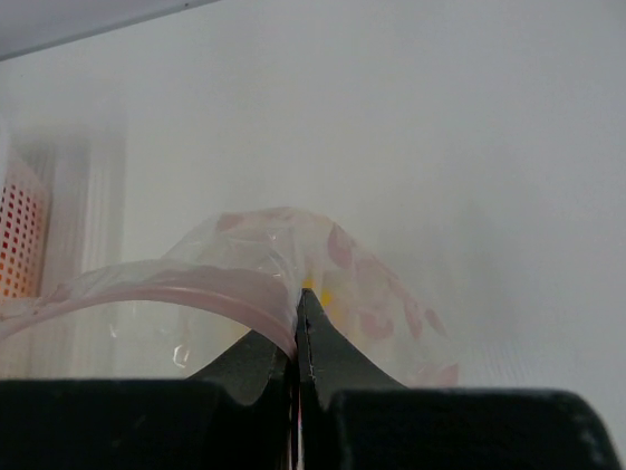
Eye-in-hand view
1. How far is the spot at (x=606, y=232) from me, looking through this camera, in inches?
Close to 14.4 inches.
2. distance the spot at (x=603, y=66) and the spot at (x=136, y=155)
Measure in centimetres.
Straight line: 49.7 centimetres.
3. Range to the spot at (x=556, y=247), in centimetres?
I'd say 36.9 centimetres.
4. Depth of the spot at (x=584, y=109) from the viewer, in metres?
Approximately 0.411 metres.
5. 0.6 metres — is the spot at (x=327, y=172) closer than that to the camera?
yes
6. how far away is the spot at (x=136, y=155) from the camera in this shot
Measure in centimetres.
Depth: 50.2 centimetres.
